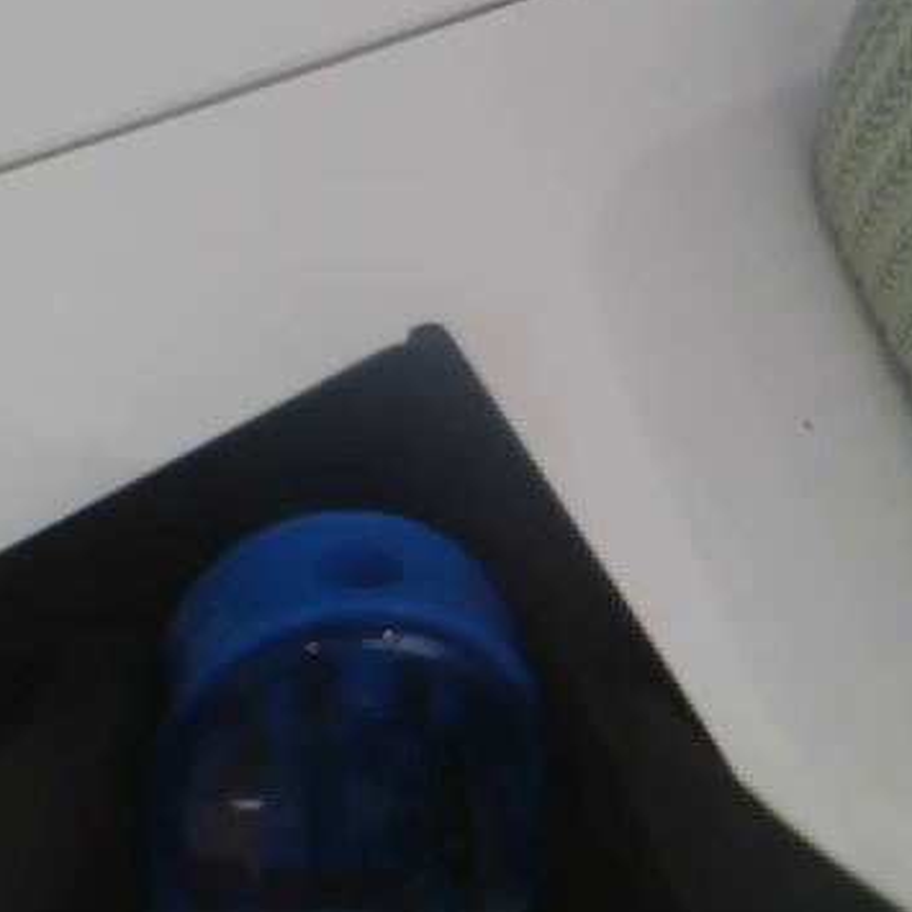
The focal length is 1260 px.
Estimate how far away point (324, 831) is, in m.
0.103
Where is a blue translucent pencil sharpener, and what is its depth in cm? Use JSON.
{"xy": [348, 802], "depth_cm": 10.3}
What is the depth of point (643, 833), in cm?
8.4
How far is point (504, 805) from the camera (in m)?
0.104
